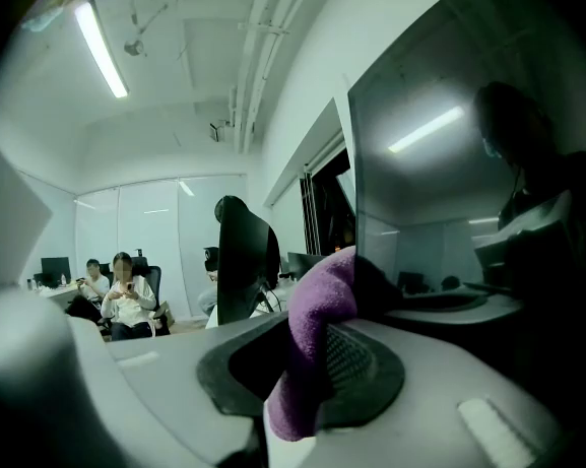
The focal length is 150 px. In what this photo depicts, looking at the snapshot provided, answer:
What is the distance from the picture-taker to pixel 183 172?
7.601 feet

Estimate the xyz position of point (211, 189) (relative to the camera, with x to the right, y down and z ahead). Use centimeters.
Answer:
(-142.6, -78.1, 248.8)

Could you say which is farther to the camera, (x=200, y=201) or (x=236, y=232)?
(x=200, y=201)

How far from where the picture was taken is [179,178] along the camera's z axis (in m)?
2.29

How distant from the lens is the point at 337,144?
959 millimetres

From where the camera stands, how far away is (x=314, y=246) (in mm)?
1422

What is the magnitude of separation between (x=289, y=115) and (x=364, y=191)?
1.61 metres

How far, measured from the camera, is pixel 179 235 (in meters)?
2.25

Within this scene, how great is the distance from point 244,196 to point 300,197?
148.9 cm

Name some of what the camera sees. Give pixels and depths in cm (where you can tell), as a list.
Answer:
- monitor (455, 180)
- cloth (318, 302): 8.5 cm

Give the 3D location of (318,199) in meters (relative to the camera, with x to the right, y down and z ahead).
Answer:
(0.232, -0.318, 1.381)

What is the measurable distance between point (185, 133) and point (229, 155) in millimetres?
1017

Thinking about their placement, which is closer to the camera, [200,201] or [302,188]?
[302,188]

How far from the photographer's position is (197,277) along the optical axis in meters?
2.31

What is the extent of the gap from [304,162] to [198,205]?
6.657 ft

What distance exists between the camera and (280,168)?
5.145 feet

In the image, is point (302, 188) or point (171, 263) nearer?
point (302, 188)

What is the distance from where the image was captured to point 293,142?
3.975 ft
